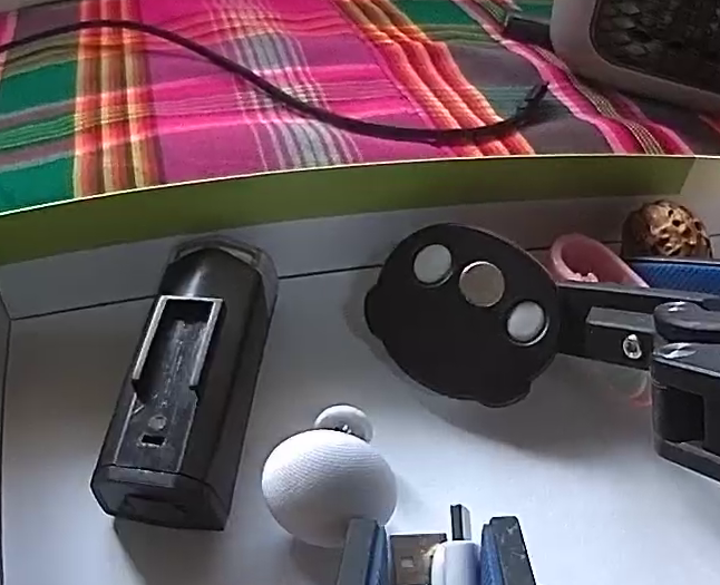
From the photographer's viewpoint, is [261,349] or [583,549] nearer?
[583,549]

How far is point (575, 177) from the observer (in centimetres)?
18.6

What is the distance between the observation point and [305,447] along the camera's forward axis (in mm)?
124

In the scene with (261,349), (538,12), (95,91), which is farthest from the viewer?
(538,12)

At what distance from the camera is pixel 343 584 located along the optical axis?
0.094m

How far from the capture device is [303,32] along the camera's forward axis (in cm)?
29.9

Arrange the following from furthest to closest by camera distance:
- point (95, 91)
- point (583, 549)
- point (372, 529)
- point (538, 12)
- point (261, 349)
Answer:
1. point (538, 12)
2. point (95, 91)
3. point (261, 349)
4. point (583, 549)
5. point (372, 529)

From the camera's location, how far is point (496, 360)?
0.508 feet

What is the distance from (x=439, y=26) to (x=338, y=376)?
0.726 feet

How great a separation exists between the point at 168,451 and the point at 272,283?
0.188ft

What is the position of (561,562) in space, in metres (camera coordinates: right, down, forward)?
(0.043, 0.057, 0.134)

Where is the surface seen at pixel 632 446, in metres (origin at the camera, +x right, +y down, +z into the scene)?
(0.067, 0.037, 0.157)

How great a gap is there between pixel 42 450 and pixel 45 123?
5.63 inches

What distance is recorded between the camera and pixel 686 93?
0.916ft

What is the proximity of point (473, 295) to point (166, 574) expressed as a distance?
0.294 feet

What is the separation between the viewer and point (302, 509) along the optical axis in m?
0.123

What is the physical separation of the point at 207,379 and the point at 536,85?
8.33 inches

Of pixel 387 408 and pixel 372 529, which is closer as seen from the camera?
pixel 372 529

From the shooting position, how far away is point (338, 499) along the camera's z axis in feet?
0.401

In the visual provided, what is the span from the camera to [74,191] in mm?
204

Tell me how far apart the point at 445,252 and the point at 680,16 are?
18.4 centimetres

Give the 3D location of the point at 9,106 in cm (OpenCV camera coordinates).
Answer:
(-14.0, -7.6, 24.3)

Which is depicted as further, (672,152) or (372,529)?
(672,152)
